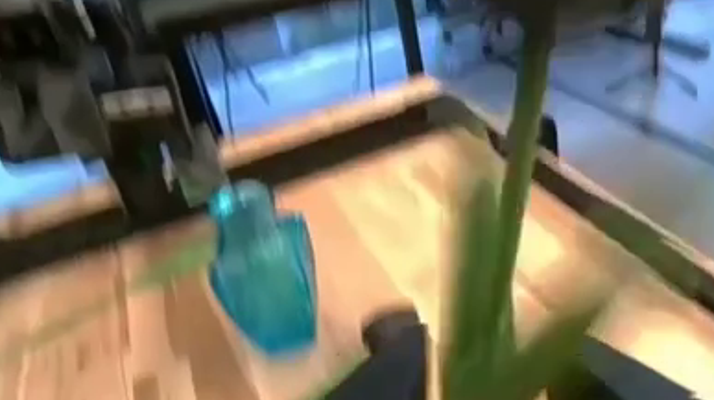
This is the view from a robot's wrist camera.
The blue vase is roughly 71 millimeters across.
The blue vase has a depth from the camera of 415 millimeters.
